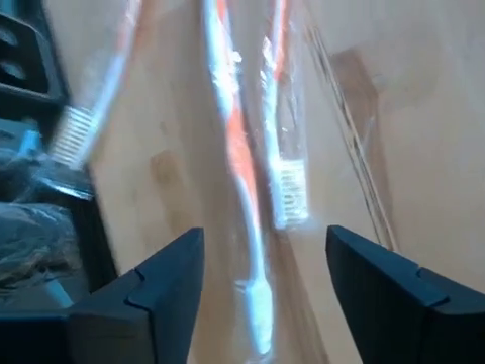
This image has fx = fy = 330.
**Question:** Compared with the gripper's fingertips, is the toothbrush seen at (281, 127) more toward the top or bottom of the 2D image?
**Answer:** top

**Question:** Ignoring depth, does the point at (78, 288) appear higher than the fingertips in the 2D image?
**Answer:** no

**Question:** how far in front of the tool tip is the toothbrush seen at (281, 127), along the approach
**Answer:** about 5.3 centimeters

